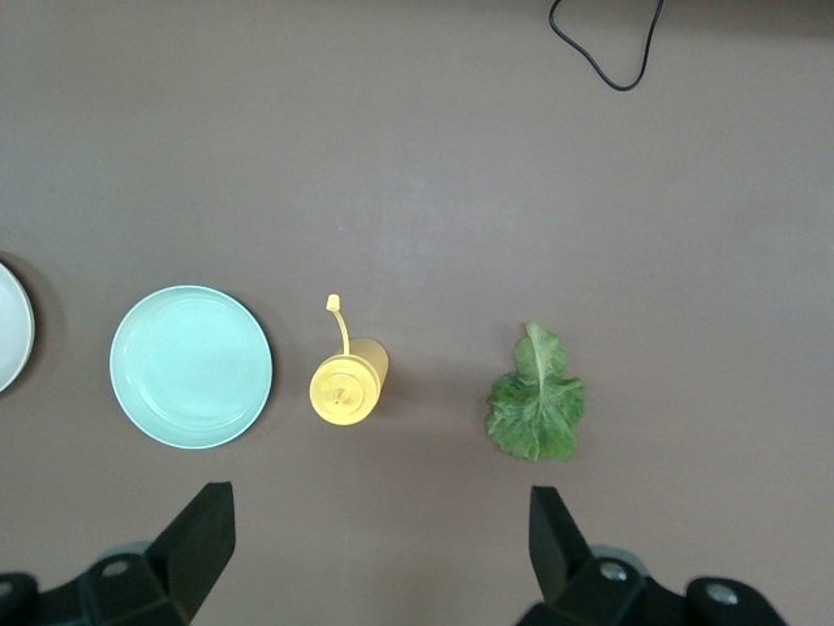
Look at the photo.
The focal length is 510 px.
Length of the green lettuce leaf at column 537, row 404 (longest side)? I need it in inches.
6.1 inches
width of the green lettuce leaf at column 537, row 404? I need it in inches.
4.2 inches
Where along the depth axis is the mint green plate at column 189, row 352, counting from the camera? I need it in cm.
61.8 centimeters
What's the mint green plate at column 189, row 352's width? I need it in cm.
19.6 centimeters
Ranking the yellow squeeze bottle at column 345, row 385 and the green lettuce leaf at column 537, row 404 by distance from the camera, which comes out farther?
the green lettuce leaf
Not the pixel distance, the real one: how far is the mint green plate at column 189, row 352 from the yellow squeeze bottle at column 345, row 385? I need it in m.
0.272 meters
